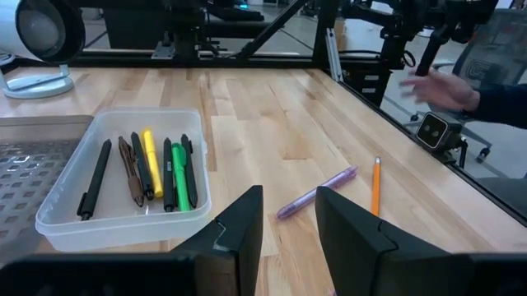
Horizontally in the photo, is the path from the green pen at [178, 149] to the orange pencil at [375, 197] to the right or to the left?
=> right
In the photo, does the black pen at [88, 201] lie right or left of the green pen at [178, 149]?
=> left
The yellow highlighter at [149, 146] doesn't move. Which direction in the frame, up or down, does the orange pencil at [375, 197] have to travel to reach it?
=> up
Holding the camera still, in which sideways direction must the purple pen at [347, 175] be moved to be centred in the image?
=> left
